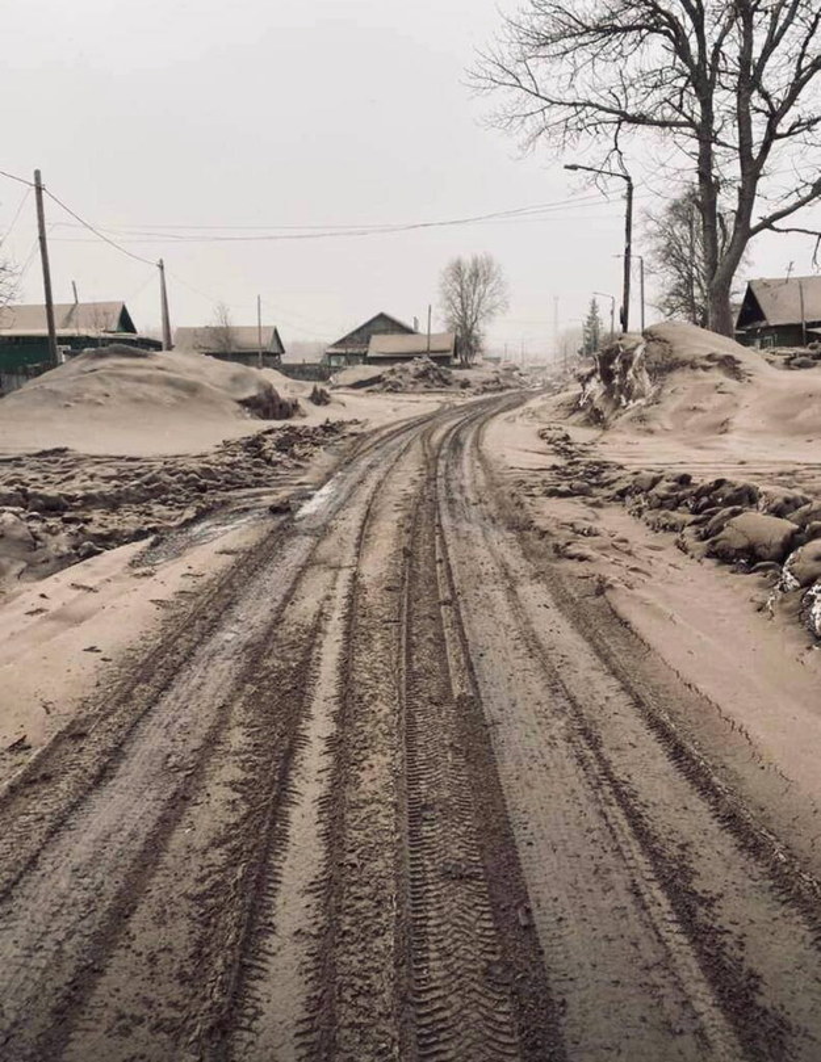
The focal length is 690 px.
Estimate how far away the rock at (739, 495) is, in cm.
692.2
